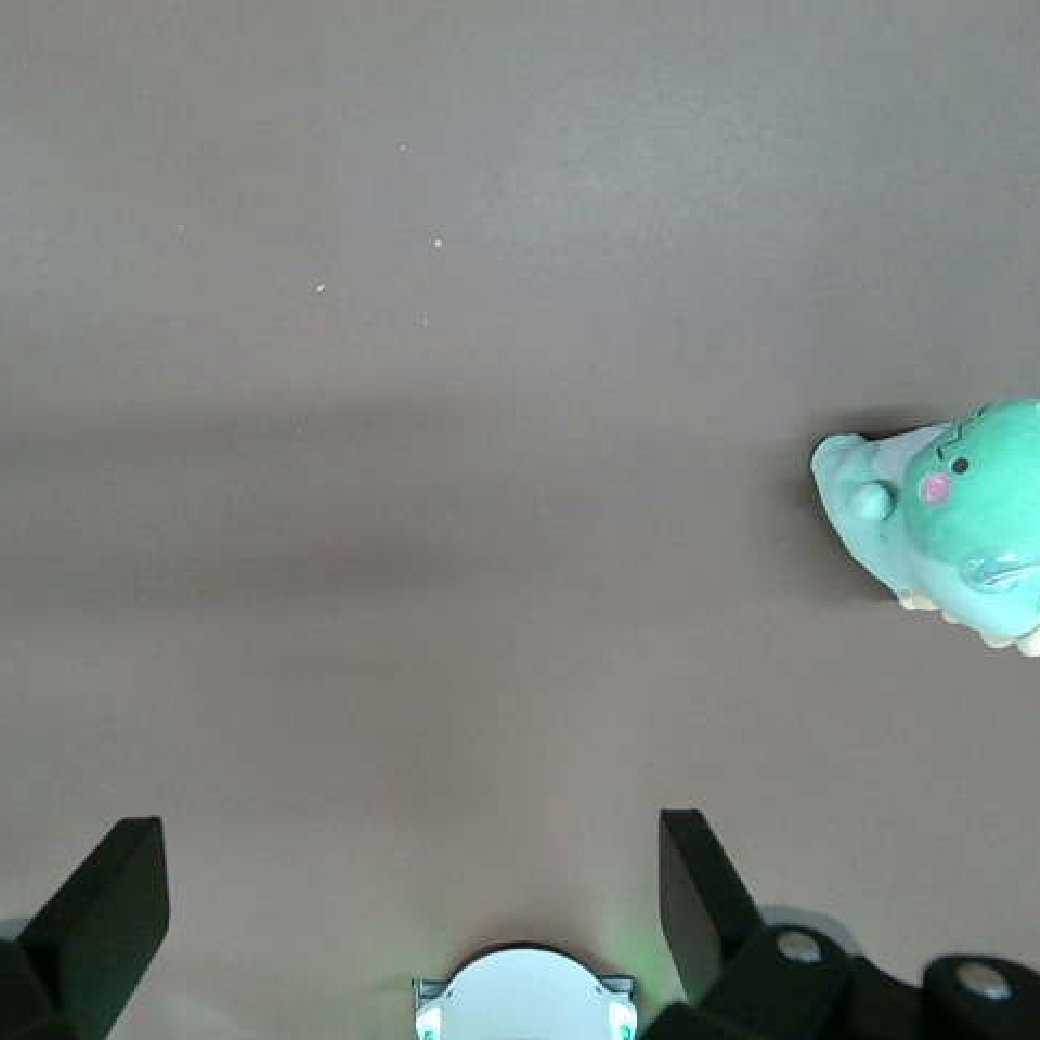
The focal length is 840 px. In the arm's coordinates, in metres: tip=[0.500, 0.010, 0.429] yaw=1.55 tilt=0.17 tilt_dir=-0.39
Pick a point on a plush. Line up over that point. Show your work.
Plush: at (995, 518)
Where the gripper would land: (485, 440)
Gap right in the picture ≈ 0.256 m
Gap up in the picture ≈ -0.010 m
Picture right, in the arm's axes = (cos(yaw), sin(yaw)) = (cos(1.55), sin(1.55)) = (0.021, 1.000)
Picture up, in the arm's axes = (-sin(yaw), cos(yaw)) = (-1.000, 0.021)
Move = gap right × picture right + gap up × picture up = 0.256 × (0.021, 1.000) + (-0.010) × (-1.000, 0.021) = (0.015, 0.256) m
New position = tip + move = (0.500, 0.010) + (0.015, 0.256) = (0.515, 0.266) m
Length of the move = √(0.015² + 0.256²) = 0.256 m
Lined up before moving (within 0.02 m)? 0.256 ≥ 0.02, so no
